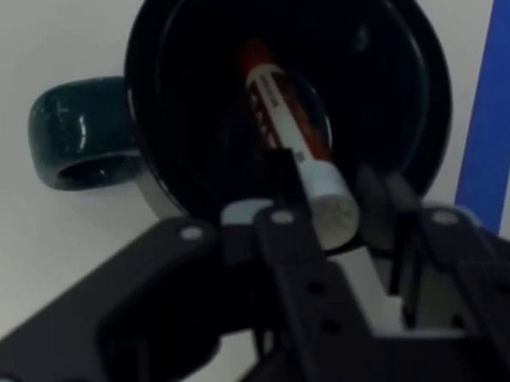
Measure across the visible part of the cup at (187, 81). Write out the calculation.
True size ≈ 13.0 cm
Edges: (34, 102), (440, 48)
Size in the image = √((440 - 34)² + (102 - 48)²) = 410 px
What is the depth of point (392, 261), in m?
0.14
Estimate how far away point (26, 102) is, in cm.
26.8
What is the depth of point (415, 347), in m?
0.09
